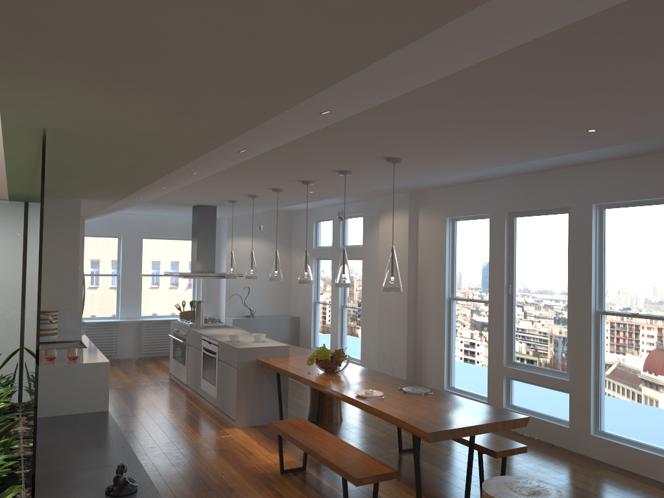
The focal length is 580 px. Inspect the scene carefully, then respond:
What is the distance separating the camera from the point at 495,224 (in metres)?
6.41

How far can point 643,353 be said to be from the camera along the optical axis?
4.95 meters

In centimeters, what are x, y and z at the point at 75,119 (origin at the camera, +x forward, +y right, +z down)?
(219, -98, -49)

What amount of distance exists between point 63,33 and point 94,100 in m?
0.59

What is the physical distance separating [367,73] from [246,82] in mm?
360

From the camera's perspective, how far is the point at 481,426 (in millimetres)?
3757

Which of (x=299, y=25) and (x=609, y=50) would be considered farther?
(x=609, y=50)

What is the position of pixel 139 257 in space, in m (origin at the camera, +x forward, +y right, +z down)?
(10.25, -3.43, 0.14)

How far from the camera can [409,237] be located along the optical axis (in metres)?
7.62

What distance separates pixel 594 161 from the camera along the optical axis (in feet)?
17.2

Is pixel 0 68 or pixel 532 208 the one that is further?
pixel 532 208

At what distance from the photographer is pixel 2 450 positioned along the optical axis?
3453mm

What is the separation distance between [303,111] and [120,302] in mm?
8808

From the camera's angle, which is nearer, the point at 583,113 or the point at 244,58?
the point at 244,58

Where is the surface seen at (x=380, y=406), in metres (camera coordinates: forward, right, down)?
(4.19, 0.36, 1.14)

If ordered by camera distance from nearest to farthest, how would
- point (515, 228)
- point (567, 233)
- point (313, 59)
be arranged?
1. point (313, 59)
2. point (567, 233)
3. point (515, 228)

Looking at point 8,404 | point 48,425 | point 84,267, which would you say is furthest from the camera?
point 84,267

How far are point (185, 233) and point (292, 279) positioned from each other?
217 cm

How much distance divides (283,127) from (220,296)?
8.41 m

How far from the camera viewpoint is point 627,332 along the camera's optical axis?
509 centimetres

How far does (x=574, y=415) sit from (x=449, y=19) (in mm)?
5115

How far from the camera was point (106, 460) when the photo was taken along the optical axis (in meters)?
3.91

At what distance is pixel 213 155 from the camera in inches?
121
